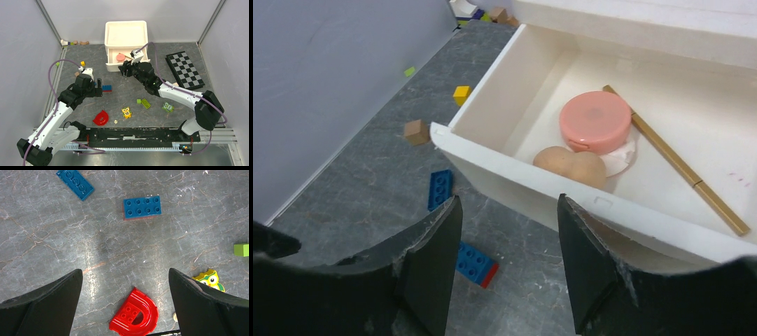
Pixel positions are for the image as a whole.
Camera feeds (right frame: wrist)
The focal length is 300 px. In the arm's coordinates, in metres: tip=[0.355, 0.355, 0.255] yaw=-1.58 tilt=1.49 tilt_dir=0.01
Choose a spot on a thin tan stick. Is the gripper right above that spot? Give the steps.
Thin tan stick: at (675, 161)
Where the gripper would land: (562, 300)
Error right in the image: about 0.104 m
Error up in the image: about 0.055 m
Image right, in the arm's axes = (cos(yaw), sin(yaw)) = (cos(-1.58), sin(-1.58)) = (-0.009, -1.000)
Image up, in the arm's axes = (-sin(yaw), cos(yaw)) = (1.000, -0.009)
Move = error right * image right + error up * image up = 0.104 * (-0.009, -1.000) + 0.055 * (1.000, -0.009) = (0.054, -0.104) m
Target = tip + move = (0.355, 0.355) + (0.054, -0.104) = (0.409, 0.251) m
Distance to move = sqrt(0.054^2 + (-0.104)^2) = 0.117 m
Lined up (within 0.02 m)? 0.117 >= 0.02, so no
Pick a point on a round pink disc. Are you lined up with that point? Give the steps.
Round pink disc: at (595, 121)
Where the gripper would land: (562, 300)
Error right in the image: about 0.054 m
Error up in the image: about 0.089 m
Image right, in the arm's axes = (cos(yaw), sin(yaw)) = (cos(-1.58), sin(-1.58)) = (-0.009, -1.000)
Image up, in the arm's axes = (-sin(yaw), cos(yaw)) = (1.000, -0.009)
Move = error right * image right + error up * image up = 0.054 * (-0.009, -1.000) + 0.089 * (1.000, -0.009) = (0.089, -0.055) m
Target = tip + move = (0.355, 0.355) + (0.089, -0.055) = (0.444, 0.300) m
Distance to move = sqrt(0.089^2 + (-0.055)^2) = 0.105 m
Lined up (within 0.02 m)? 0.105 >= 0.02, so no
